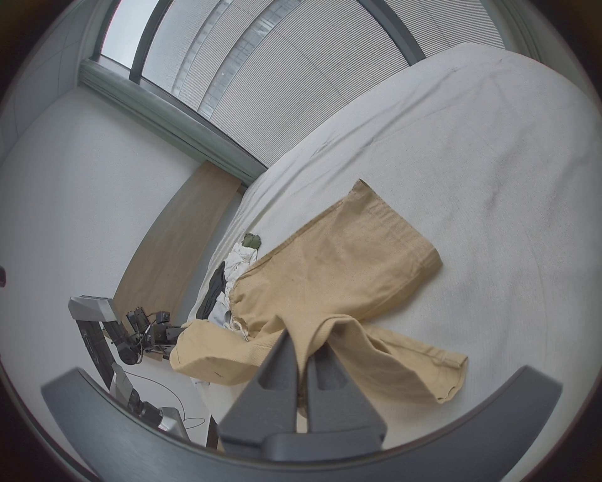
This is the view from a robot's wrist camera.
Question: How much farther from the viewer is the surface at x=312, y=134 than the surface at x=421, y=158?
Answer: About 635 millimeters

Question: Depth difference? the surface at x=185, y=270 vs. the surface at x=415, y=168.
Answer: About 666 millimeters

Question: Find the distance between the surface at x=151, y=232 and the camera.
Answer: About 827 millimeters

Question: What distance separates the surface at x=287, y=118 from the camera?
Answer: About 989 millimeters

